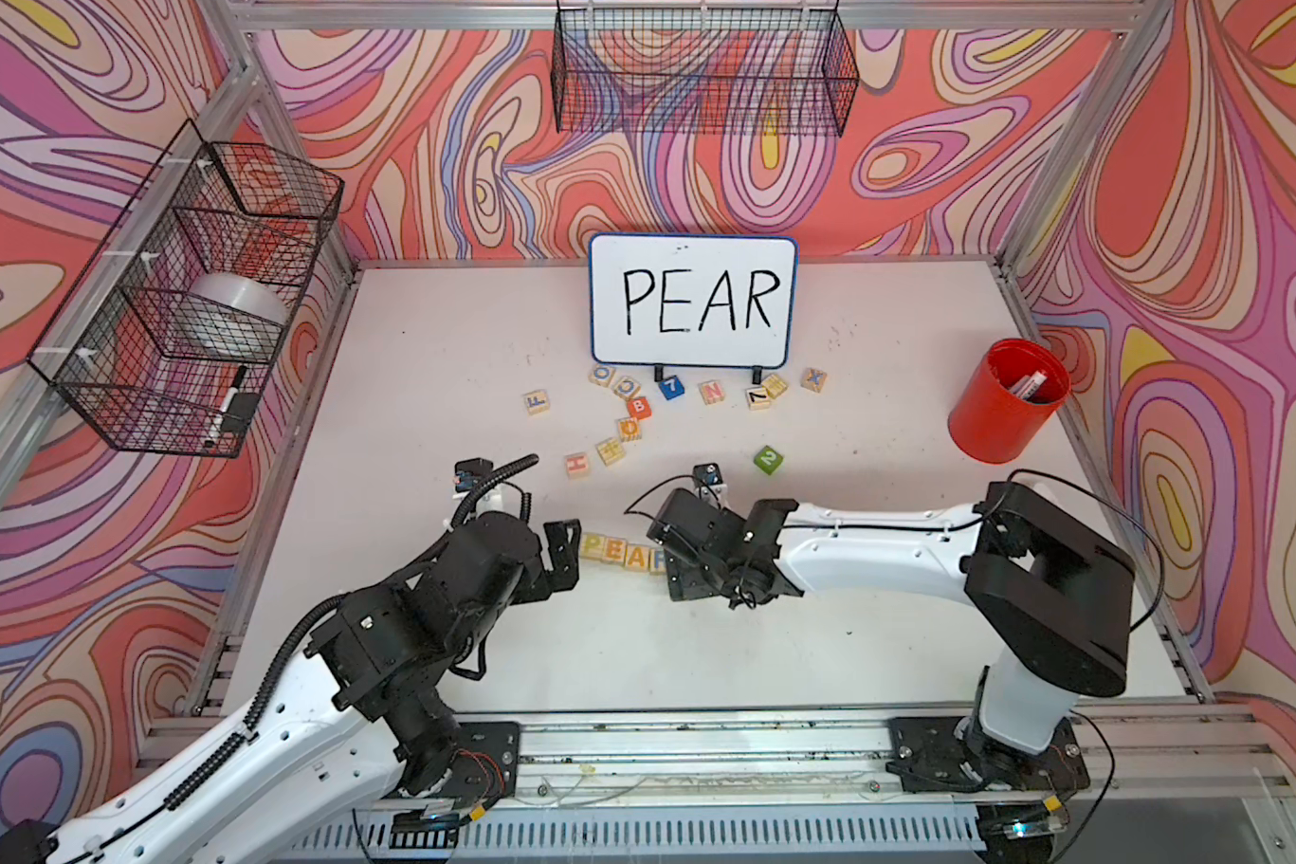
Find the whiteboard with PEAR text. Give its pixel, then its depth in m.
(658, 301), 1.024 m
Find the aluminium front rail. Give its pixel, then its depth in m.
(717, 763), 0.766 m
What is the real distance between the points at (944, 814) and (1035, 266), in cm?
86.2
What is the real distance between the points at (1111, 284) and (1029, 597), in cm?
72.9
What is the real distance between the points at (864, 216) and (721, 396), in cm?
42.6
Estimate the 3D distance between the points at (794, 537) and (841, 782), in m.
0.331
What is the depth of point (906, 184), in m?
1.160
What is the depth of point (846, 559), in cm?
55.5
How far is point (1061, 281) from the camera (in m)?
1.132
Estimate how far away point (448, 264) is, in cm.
126.2
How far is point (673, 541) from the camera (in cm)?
69.6
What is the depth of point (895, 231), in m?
1.238
